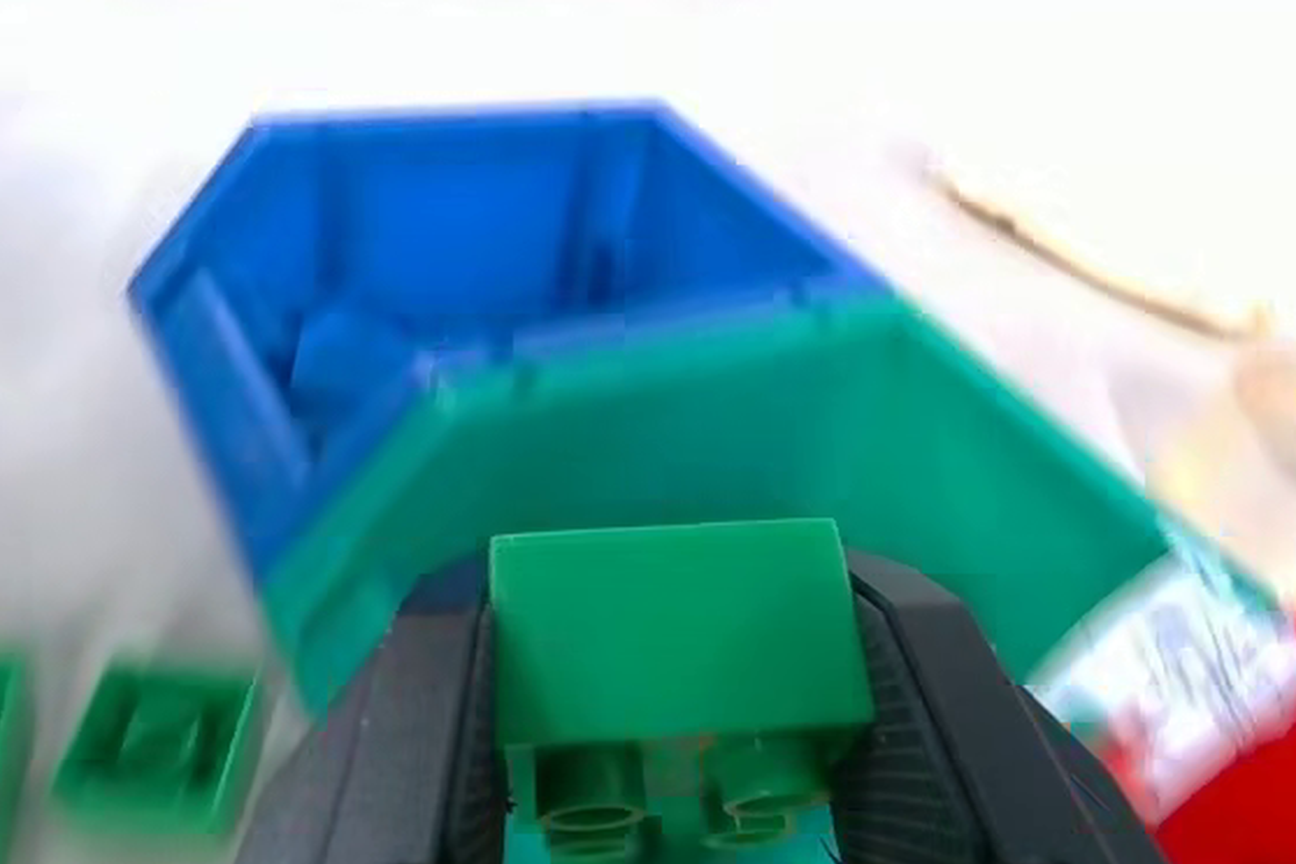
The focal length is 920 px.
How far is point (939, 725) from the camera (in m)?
0.065
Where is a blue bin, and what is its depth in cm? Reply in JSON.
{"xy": [358, 261], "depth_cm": 26.6}
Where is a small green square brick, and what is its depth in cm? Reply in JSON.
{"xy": [163, 753], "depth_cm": 16.8}
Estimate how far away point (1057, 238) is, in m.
0.454
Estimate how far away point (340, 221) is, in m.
0.256
